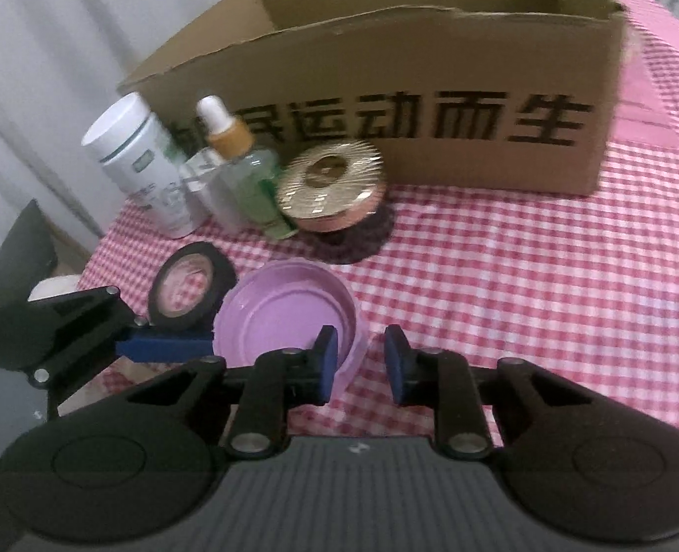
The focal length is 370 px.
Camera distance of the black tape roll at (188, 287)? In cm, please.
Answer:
23.8 centimetres
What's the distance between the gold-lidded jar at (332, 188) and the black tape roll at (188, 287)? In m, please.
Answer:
0.127 metres
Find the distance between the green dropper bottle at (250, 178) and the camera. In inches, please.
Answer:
7.6 inches
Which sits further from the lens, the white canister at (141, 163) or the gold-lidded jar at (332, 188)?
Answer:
the white canister
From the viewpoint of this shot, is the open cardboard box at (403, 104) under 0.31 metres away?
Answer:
yes
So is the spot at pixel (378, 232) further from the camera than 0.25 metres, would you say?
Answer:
no
